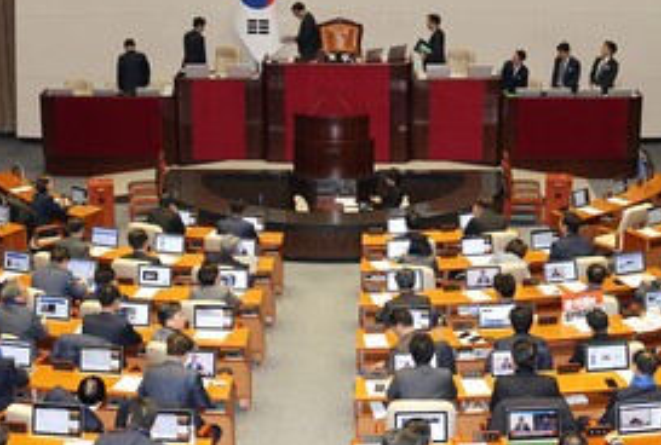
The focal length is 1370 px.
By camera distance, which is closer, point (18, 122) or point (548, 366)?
point (548, 366)

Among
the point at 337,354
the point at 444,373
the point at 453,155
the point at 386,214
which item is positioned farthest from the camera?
the point at 453,155

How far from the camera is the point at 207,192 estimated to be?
20.0m

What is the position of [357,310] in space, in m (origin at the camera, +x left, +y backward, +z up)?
(-0.31, -15.86, -1.02)

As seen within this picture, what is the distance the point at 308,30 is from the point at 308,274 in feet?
20.4

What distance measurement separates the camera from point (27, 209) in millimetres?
17708

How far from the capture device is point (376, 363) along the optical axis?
41.9 ft

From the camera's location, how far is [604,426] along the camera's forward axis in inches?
404

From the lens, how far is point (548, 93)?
21757mm

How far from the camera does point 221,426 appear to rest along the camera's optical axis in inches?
441

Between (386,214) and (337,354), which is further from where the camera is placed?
(386,214)

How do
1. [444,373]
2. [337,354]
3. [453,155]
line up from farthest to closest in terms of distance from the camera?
[453,155]
[337,354]
[444,373]

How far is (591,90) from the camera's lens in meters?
21.9

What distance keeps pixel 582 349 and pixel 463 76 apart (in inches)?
405

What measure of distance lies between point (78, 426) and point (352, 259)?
804 centimetres

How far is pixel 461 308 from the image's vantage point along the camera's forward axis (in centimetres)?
1361

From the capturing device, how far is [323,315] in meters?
15.7

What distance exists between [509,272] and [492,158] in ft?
24.6

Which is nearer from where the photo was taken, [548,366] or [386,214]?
[548,366]

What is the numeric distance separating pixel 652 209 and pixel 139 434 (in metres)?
11.3

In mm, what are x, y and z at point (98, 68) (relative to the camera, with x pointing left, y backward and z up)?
(4149, -24455, 2744)

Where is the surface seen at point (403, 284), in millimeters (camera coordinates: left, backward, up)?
(-687, -12979, -584)

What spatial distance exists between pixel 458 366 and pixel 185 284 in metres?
3.87
